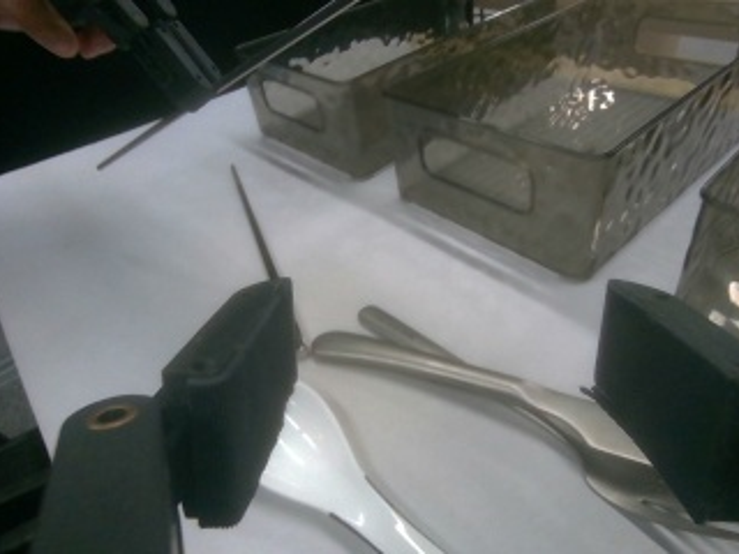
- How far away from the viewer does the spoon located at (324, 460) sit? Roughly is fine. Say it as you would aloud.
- Two hundred eleven millimetres
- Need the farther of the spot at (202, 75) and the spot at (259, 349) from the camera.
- The spot at (202, 75)
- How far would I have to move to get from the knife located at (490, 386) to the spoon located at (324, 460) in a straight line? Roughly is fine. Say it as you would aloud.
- Seventy-nine millimetres
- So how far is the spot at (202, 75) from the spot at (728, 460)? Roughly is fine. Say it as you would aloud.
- Two hundred eighty-four millimetres
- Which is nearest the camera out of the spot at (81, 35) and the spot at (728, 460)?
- The spot at (728, 460)
